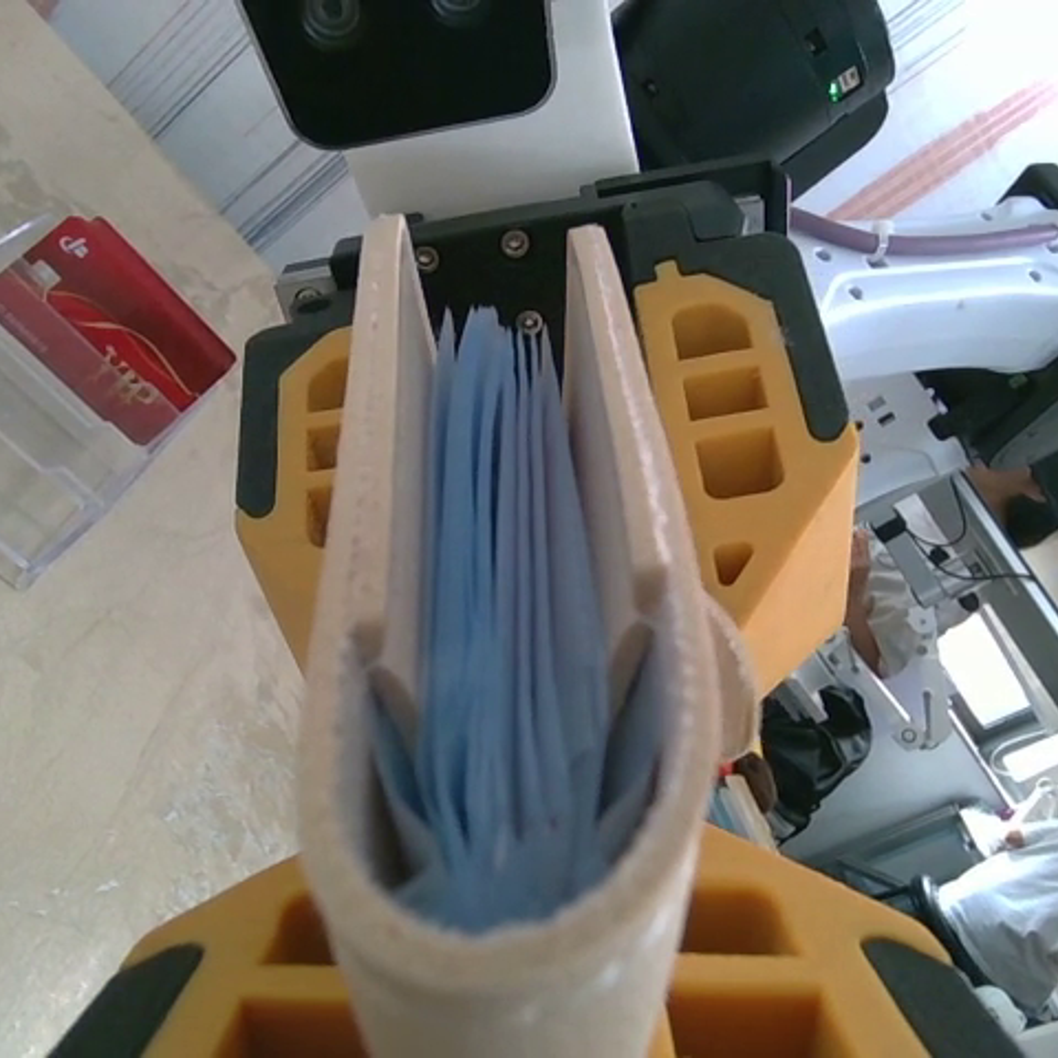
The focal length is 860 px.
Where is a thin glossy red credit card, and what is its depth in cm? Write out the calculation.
Pixel: (80, 303)
Edge pixels: (57, 375), (159, 278)
Apparent size = √((159 - 57)² + (375 - 278)²) = 141 px
Physical size ≈ 6.2 cm
Distance = focal length × physical size / apparent size = 860 × 6.2 / 141 = 37.8 cm
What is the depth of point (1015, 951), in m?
2.221
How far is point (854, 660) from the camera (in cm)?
148.0
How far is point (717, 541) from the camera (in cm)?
10.8
